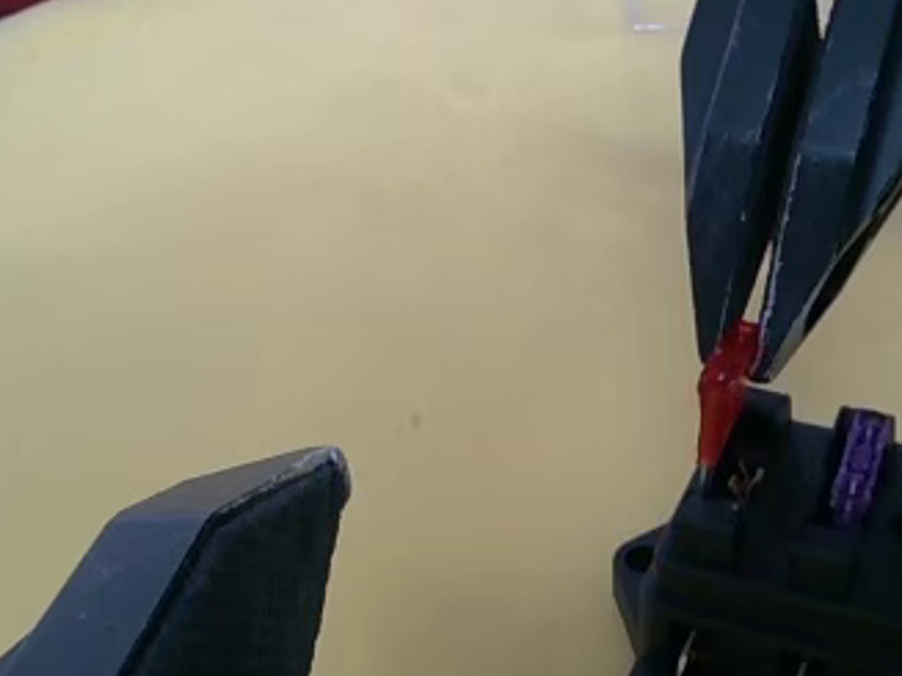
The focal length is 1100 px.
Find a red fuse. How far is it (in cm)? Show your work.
Pixel: (732, 362)
Endpoints: (701, 468), (739, 324)
Size in the image = √((739 - 701)² + (468 - 324)²) = 149 px
Physical size ≈ 2.1 cm
Depth = focal length × physical size / size in the image = 1100 × 2.1 / 149 = 15.5 cm
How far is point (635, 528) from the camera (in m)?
0.182
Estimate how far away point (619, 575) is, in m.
0.165
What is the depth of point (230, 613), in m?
0.074
